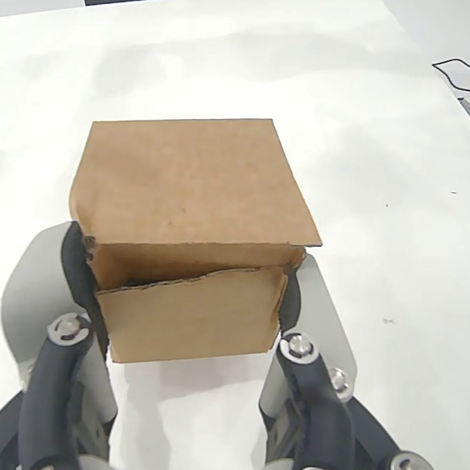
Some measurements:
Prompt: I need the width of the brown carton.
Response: about 71 millimetres

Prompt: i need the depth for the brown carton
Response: about 111 millimetres

